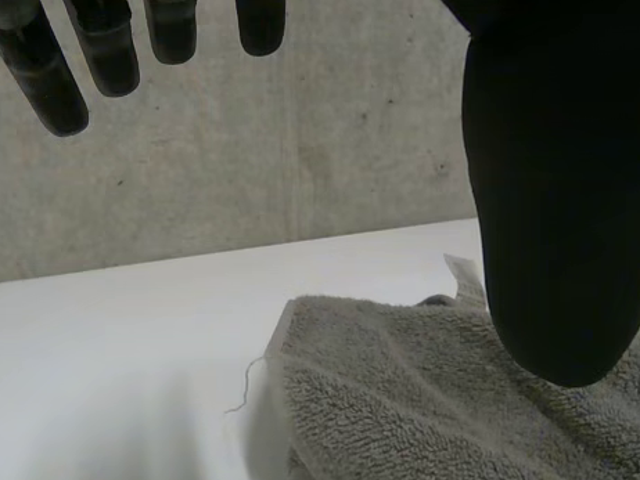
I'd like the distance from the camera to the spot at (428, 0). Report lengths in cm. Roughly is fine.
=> 70 centimeters.
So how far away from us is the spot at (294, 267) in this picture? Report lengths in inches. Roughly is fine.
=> 24 inches.
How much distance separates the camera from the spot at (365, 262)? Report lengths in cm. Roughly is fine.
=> 62 centimeters.
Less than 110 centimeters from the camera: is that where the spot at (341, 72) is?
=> Yes.
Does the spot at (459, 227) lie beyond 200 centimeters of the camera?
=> No.
